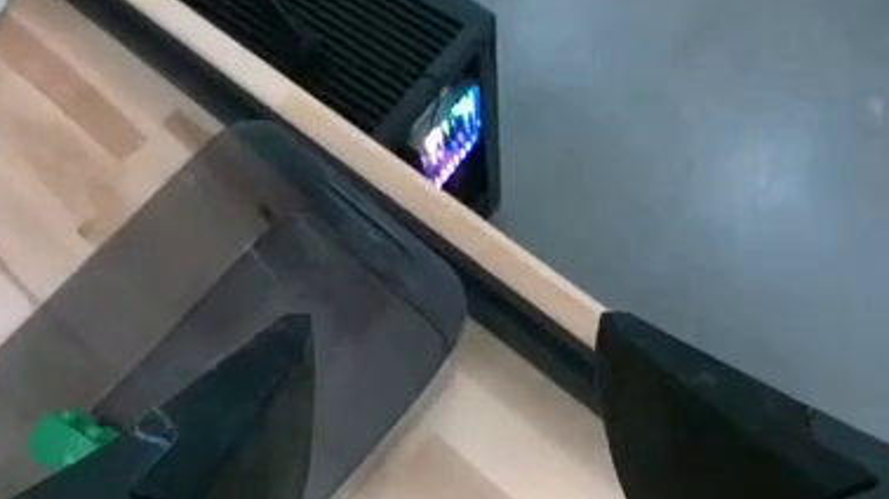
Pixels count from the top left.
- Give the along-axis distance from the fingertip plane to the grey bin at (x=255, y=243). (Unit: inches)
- 10.8 in.
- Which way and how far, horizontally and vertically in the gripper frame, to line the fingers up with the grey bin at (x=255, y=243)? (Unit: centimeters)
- 8.8 cm left, 9.3 cm down.
